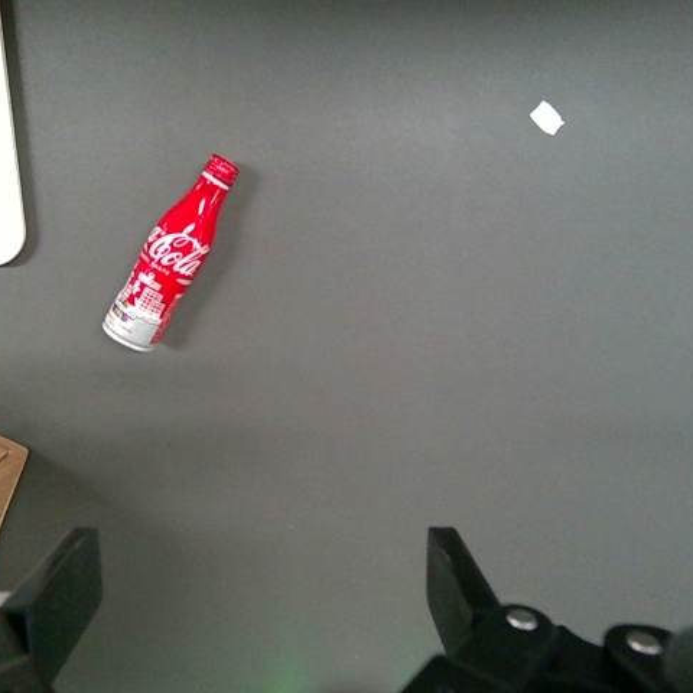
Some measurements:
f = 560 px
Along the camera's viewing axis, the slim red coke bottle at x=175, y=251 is 475 millimeters out.
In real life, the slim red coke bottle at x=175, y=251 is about 184 millimeters long.
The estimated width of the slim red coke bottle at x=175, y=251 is 49 millimeters.
